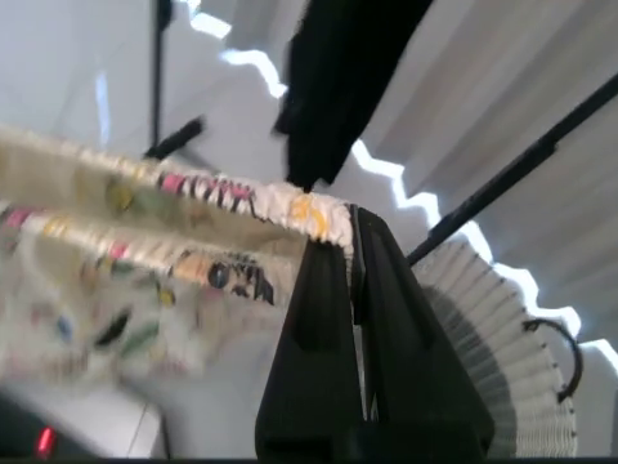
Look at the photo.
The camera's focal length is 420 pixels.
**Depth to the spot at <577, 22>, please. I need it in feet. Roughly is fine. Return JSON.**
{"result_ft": 3}

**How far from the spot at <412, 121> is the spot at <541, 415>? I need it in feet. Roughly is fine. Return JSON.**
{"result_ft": 3}

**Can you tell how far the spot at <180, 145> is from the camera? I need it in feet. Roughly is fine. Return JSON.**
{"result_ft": 4}

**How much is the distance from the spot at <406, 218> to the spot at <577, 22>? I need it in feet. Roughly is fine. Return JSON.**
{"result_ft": 2}

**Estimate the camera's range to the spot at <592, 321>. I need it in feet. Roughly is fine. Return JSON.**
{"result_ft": 5}

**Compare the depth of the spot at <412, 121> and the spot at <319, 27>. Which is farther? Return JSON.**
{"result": "spot at <412, 121>"}

